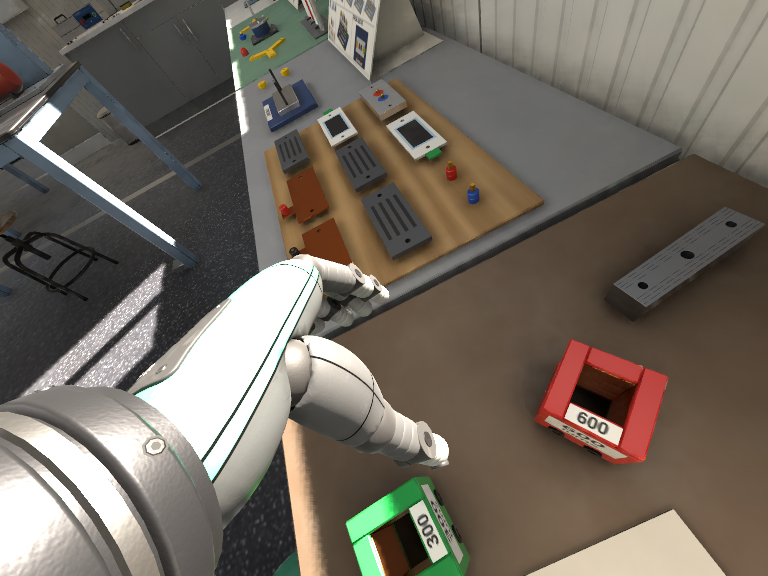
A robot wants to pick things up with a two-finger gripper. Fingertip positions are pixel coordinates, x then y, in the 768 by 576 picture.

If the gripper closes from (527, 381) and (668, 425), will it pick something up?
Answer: Yes

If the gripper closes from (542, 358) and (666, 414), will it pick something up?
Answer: Yes

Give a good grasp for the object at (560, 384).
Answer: [[535, 376], [659, 434]]

